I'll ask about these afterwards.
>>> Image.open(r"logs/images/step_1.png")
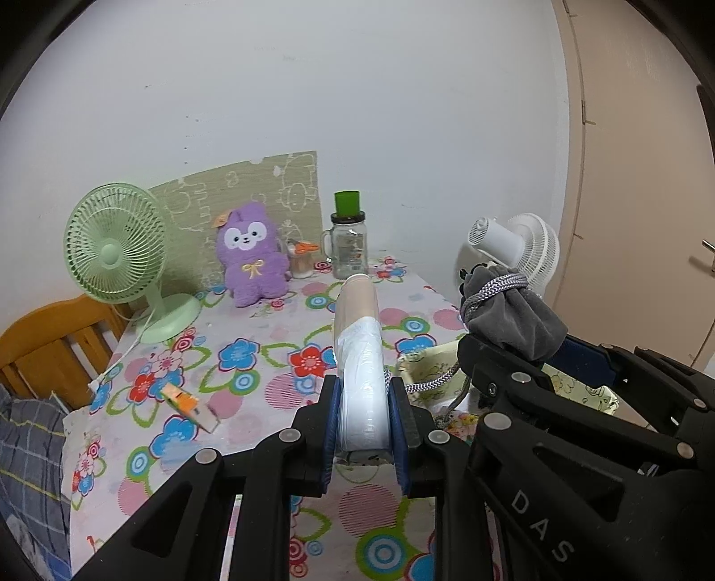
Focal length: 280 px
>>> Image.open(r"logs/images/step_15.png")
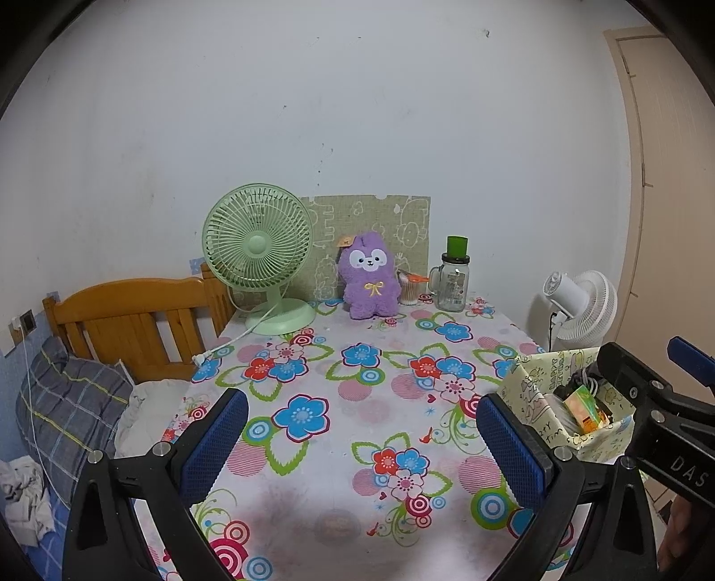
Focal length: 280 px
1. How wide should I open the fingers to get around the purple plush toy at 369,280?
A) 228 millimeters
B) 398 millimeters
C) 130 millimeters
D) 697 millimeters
C
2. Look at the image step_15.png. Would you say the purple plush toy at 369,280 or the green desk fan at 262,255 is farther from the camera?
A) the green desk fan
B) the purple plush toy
B
